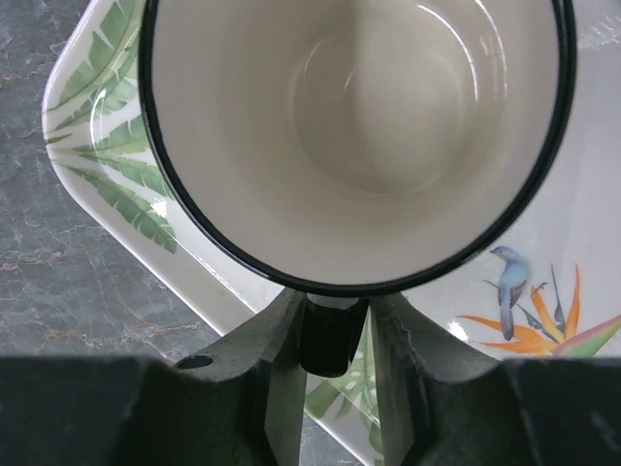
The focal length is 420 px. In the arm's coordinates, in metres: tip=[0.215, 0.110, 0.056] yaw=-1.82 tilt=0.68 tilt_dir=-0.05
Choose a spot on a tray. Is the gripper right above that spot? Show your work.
Tray: at (614, 204)
Spot straight below the gripper: (339, 281)
Offset right in the image ≈ 0.106 m
Offset up in the image ≈ 0.024 m
Image right, in the arm's axes = (cos(yaw), sin(yaw)) = (cos(-1.82), sin(-1.82)) = (-0.247, -0.969)
Image up, in the arm's axes = (-sin(yaw), cos(yaw)) = (0.969, -0.247)
Move = offset right * image right + offset up * image up = 0.106 * (-0.247, -0.969) + 0.024 * (0.969, -0.247) = (-0.003, -0.109) m
New position = tip + move = (0.215, 0.110) + (-0.003, -0.109) = (0.212, 0.001) m
Length of the move = sqrt((-0.003)^2 + (-0.109)^2) = 0.109 m
Lined up (within 0.02 m)? 0.109 >= 0.02, so no
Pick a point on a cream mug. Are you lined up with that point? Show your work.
Cream mug: at (352, 136)
Spot straight below the gripper: (339, 281)
Offset right in the image ≈ 0.005 m
Offset up in the image ≈ 0.050 m
Image right, in the arm's axes = (cos(yaw), sin(yaw)) = (cos(-1.82), sin(-1.82)) = (-0.247, -0.969)
Image up, in the arm's axes = (-sin(yaw), cos(yaw)) = (0.969, -0.247)
Move = offset right * image right + offset up * image up = 0.005 * (-0.247, -0.969) + 0.050 * (0.969, -0.247) = (0.047, -0.017) m
New position = tip + move = (0.215, 0.110) + (0.047, -0.017) = (0.262, 0.093) m
Length of the move = sqrt(0.047^2 + (-0.017)^2) = 0.050 m
Lined up (within 0.02 m)? 0.050 >= 0.02, so no
